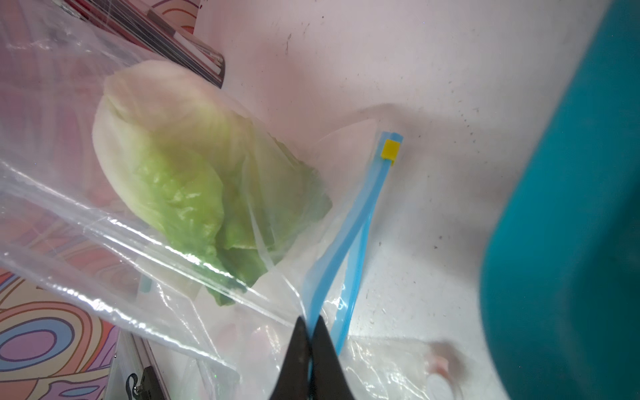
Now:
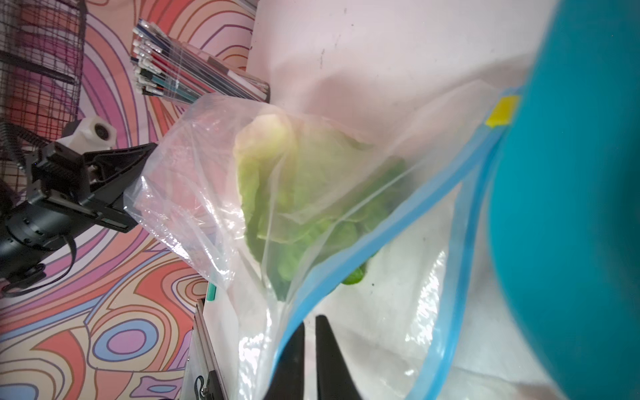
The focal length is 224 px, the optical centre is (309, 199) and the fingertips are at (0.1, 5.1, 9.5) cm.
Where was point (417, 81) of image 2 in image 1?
[382, 93]
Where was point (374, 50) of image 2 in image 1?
[343, 51]
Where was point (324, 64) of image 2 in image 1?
[289, 50]
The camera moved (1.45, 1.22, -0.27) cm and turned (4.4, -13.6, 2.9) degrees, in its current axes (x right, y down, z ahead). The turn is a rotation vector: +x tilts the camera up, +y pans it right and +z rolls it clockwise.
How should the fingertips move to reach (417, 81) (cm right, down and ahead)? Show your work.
In image 1: (382, 93)
Lens distortion: small, but non-square pixels can throw off triangulation
Depth ~ 15.8 cm
Right of the camera ~ 7.6 cm
Down from the camera ~ -7.8 cm
Offset = (right, down, depth) - fingertips = (7.6, -7.8, 15.8) - (0.1, 5.1, 9.5) = (7.5, -12.9, 6.3) cm
Between the fingers? no
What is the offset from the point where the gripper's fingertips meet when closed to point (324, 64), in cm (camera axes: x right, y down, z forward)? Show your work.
In image 1: (289, 50)
Lens distortion: small, but non-square pixels can throw off triangulation
Depth ~ 25.9 cm
Right of the camera ~ 1.7 cm
Down from the camera ~ -14.6 cm
Offset = (right, down, depth) - fingertips = (1.7, -14.6, 25.9) - (0.1, 5.1, 9.5) = (1.6, -19.7, 16.4) cm
Between the fingers? no
